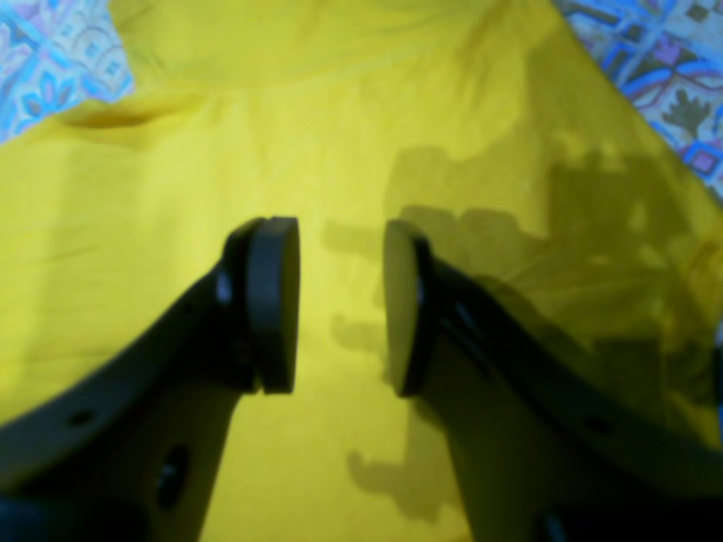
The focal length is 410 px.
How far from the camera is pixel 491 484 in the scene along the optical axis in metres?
0.074

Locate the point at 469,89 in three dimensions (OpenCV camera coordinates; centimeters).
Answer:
(5.3, -9.0, 20.7)

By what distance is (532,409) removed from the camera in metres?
0.061

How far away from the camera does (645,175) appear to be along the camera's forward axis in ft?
0.594

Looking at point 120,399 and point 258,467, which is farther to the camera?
point 258,467

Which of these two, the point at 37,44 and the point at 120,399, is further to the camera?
the point at 37,44

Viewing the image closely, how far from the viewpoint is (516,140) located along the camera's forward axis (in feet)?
0.647

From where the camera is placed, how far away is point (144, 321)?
239mm

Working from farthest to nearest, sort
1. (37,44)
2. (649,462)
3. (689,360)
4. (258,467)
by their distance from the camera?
(37,44), (258,467), (689,360), (649,462)

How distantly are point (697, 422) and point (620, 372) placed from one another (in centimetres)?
3.0

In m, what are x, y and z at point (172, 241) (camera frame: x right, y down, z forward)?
(-0.114, -0.018, 0.241)

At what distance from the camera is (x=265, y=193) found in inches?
9.00

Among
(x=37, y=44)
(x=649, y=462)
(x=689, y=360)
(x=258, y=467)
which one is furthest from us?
(x=37, y=44)

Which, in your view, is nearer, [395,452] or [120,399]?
[120,399]

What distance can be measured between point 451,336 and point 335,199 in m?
0.148

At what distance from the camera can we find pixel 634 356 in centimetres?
17.3

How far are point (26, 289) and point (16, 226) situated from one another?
0.049 metres

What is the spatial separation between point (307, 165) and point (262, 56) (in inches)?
3.14

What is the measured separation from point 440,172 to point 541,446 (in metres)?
0.163

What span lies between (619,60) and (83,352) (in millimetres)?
329

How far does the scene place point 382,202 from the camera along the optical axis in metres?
0.210

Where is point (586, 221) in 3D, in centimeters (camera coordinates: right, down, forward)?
(9.7, -2.1, 18.4)

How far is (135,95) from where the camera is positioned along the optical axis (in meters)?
0.267
